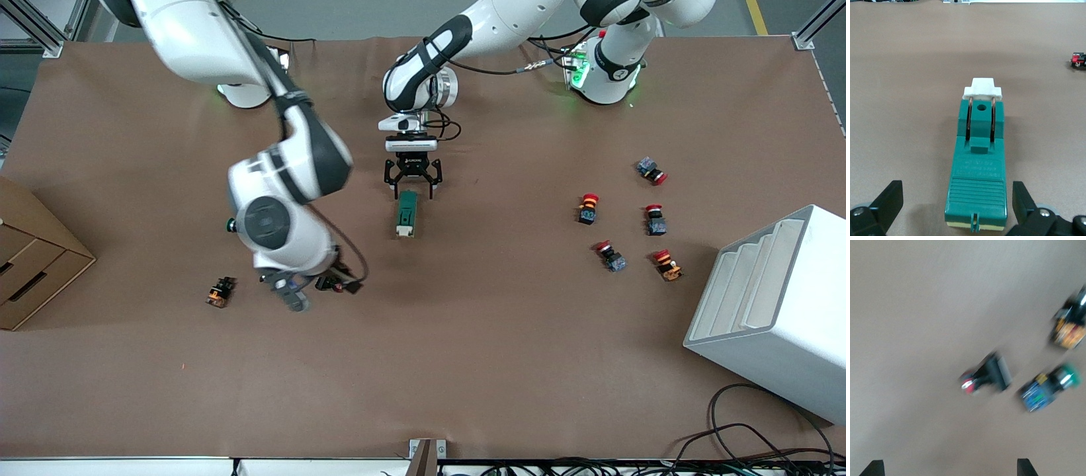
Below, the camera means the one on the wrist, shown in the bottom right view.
### Please report the up or down distance, in the wrist camera image, between the gripper's pointing line and the red cap seen at <969, 386>. In meters, please. No need to be exact.
Go 0.03 meters up.

### Is the gripper currently to the right of the green cap seen at <1073, 375>, so that it must move left? (Y/N)
N

### is the red cap seen at <969, 386> more right than the gripper fingers
(Y/N)
Y

### How far is it, along the gripper's heading, from the fingertips to the red cap seen at <969, 386> in meters? No need to be exact.
0.16 meters more.

### Robot, how far up or down in your own frame do you need to shift to line up with the green cap seen at <1073, 375> in meters? No need to be exact.
Jog 0.05 meters up.

